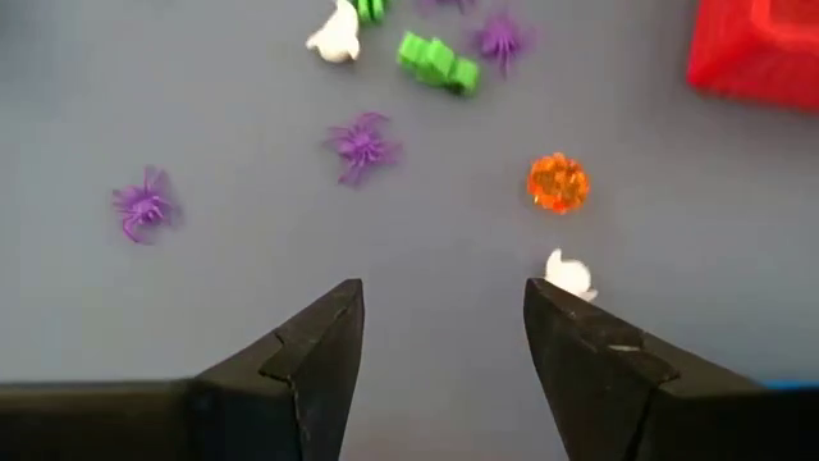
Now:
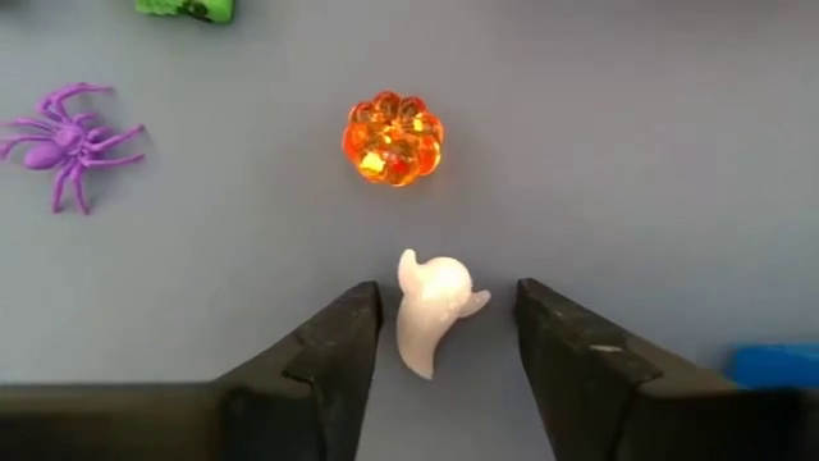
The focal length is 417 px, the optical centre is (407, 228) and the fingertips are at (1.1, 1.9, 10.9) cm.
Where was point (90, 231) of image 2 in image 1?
[356, 199]
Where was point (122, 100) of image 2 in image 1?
[394, 127]
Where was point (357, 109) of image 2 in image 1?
[540, 161]
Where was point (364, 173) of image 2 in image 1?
[535, 201]
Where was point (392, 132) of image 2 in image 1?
[561, 179]
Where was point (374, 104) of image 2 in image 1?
[551, 160]
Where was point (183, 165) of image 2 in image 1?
[420, 172]
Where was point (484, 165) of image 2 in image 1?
[610, 212]
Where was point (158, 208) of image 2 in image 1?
[399, 193]
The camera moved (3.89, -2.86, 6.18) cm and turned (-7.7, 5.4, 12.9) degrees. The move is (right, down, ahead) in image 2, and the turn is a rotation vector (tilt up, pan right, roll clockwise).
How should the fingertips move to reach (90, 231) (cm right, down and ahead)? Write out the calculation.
Same point in image 1: (356, 199)
Lens distortion: small
Corrected for the turn = (356, 199) rotated by (7.7, -5.4, -12.9) degrees = (303, 158)
Disparity in x = 303 - 90 = 213 px
Pixels from centre = 303 - 407 = -104 px
Depth = (focal length × move right - pixels from centre × move ahead) / disparity = (417 × 3.89 - (-104) × 6.18) / 213 = (1622.13 - (-642.72)) / 213 = 2264.85 / 213 = 10.6 cm
Right of the camera = (x - centre x) × depth / focal length = (90 - 407) × 10.6 / 417 = -8.1 cm
Down from the camera = (y - centre y) × depth / focal length = (231 - 228) × 10.6 / 417 = 0.1 cm
From the fingertips = (right, down, depth) - fingertips = (-8.1, 0.1, 10.6) - (1.1, 1.9, 10.9) = (-9.2, -1.8, -0.3) cm
Between the fingers? no
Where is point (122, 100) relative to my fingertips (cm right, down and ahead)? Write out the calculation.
Same point in image 1: (394, 127)
Lens distortion: small
Corrected for the turn = (394, 127) rotated by (7.7, -5.4, -12.9) degrees = (323, 75)
Disparity in x = 323 - 122 = 201 px
Pixels from centre = 323 - 407 = -84 px
Depth = (focal length × move right - pixels from centre × move ahead) / disparity = (417 × 3.89 - (-84) × 6.18) / 201 = (1622.13 - (-519.12)) / 201 = 2141.25 / 201 = 10.7 cm
Right of the camera ≈ -7.5 cm
Down from the camera ≈ -3.3 cm
From the fingertips = (right, down, depth) - fingertips = (-7.5, -3.3, 10.7) - (1.1, 1.9, 10.9) = (-8.6, -5.2, -0.2) cm
Between the fingers? no
